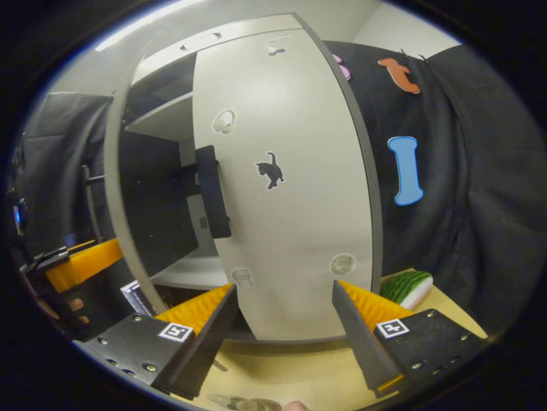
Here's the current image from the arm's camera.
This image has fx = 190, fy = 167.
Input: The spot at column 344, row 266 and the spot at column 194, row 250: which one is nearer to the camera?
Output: spot at column 344, row 266
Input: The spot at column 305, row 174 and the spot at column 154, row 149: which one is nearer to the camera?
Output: spot at column 305, row 174
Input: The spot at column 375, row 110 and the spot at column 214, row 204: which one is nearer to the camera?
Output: spot at column 214, row 204
